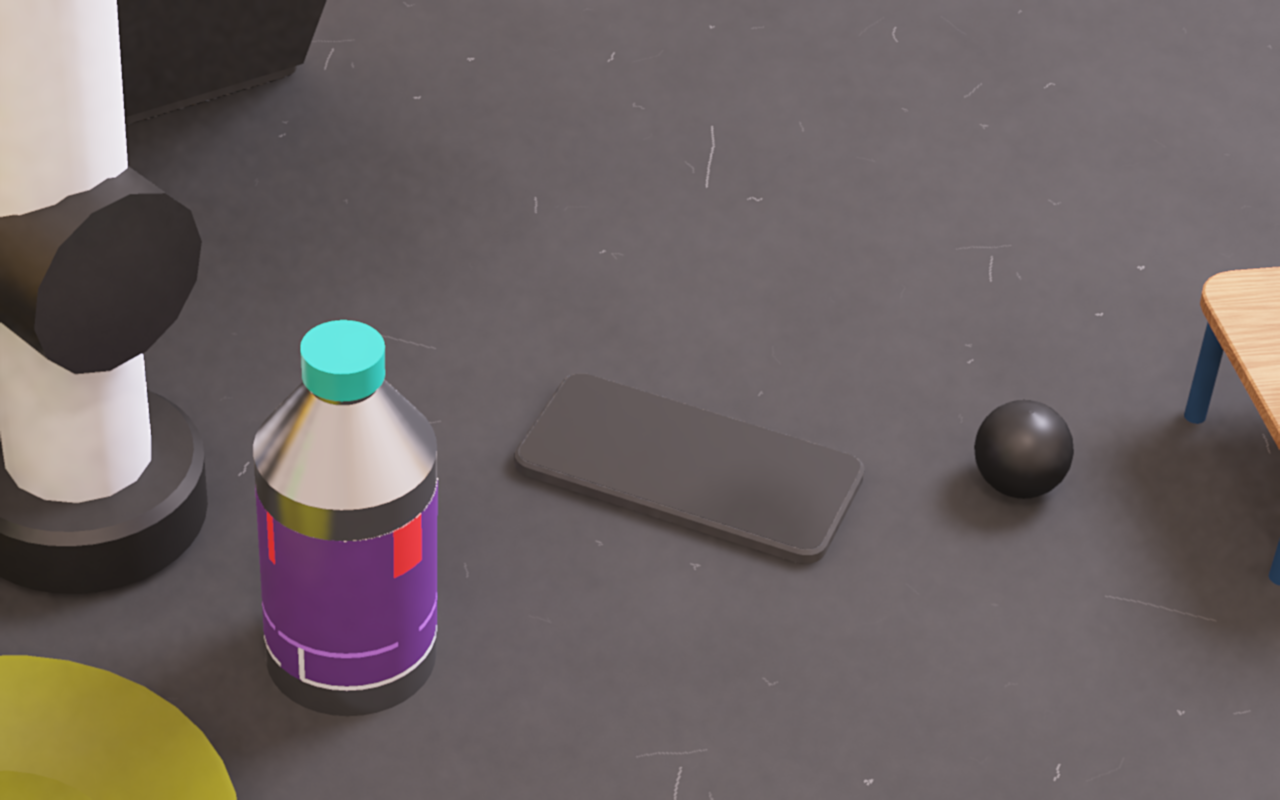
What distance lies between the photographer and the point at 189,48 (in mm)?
1258

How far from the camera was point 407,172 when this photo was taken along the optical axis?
128.1 centimetres

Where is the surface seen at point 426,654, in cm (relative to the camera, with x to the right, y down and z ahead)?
(-8.4, 10.0, 101.3)

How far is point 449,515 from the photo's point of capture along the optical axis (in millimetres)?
1096

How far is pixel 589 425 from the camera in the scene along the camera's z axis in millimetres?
1133

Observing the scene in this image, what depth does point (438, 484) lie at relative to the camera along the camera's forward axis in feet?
3.644

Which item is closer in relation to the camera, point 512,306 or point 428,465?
point 428,465

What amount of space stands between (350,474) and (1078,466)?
0.365 meters

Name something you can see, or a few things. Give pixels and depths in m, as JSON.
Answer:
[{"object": "ball", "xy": [1024, 449], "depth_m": 1.095}]

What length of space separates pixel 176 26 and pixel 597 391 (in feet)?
0.918

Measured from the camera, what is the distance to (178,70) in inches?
50.16

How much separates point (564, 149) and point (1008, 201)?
22.5 centimetres

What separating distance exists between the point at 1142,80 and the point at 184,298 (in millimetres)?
602

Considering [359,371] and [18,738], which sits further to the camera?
[18,738]

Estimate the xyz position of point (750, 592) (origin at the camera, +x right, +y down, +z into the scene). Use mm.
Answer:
(46, 80, 1071)

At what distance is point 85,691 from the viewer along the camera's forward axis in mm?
983

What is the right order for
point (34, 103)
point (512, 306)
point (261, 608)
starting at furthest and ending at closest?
point (512, 306)
point (261, 608)
point (34, 103)

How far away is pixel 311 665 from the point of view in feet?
3.253
